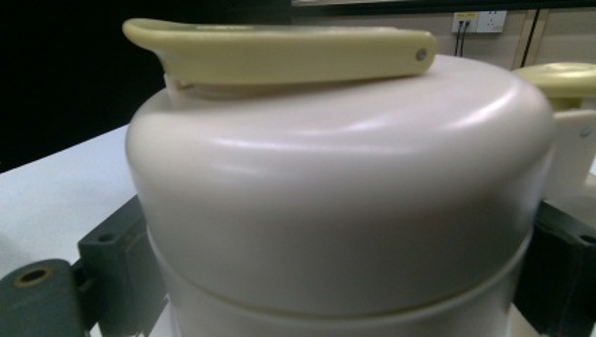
How far does the camera sit from the spot at (460, 55)? Give it in m. Answer in JSON.
Answer: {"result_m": 1.187}
I want to know how far the spot at (391, 79) is from the camera. Give it in m. Answer in JSON.
Answer: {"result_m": 0.062}
So how far away from us is the spot at (444, 152) in this picture? Give it in m. Answer in JSON.
Answer: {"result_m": 0.044}
Work out how far the spot at (287, 271) is from the camera's viewpoint. Give it in m. Answer in JSON.
Answer: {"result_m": 0.046}
How much distance lies between the spot at (225, 96) and the spot at (460, 55), point to point? Give it in m. Answer in JSON.
Answer: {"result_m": 1.371}
